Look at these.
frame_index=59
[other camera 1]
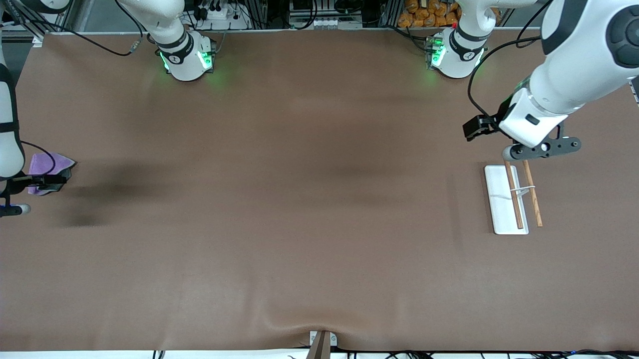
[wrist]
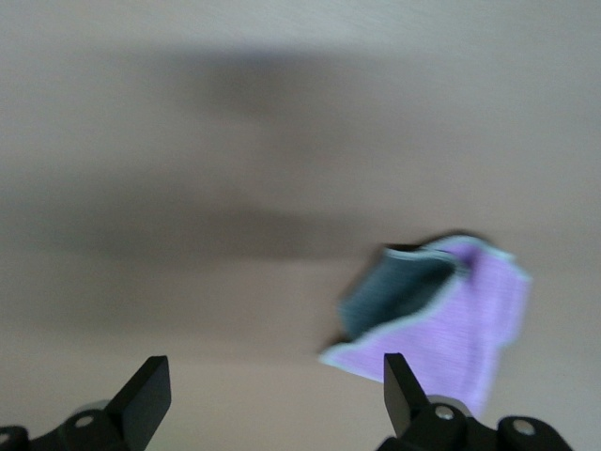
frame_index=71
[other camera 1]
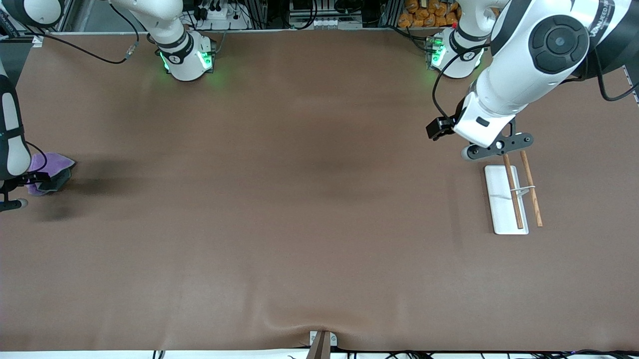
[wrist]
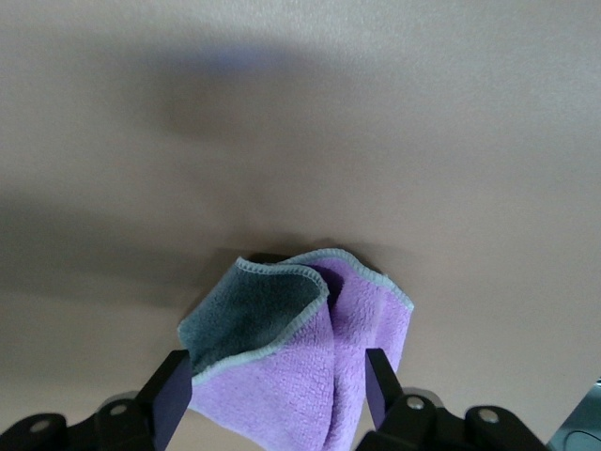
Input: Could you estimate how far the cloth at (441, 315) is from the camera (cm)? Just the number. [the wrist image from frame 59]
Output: 24.0
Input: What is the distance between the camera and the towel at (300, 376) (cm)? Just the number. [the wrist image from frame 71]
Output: 18.4
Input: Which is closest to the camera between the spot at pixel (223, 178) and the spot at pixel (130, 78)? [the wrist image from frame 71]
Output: spot at pixel (130, 78)
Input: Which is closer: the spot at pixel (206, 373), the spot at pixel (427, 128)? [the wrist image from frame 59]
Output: spot at pixel (427, 128)
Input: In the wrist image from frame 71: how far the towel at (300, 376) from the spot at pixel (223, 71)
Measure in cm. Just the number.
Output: 15.0
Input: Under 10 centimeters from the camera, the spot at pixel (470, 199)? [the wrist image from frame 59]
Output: no
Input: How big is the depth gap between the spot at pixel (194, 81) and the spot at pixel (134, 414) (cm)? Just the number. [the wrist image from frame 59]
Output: 9.8
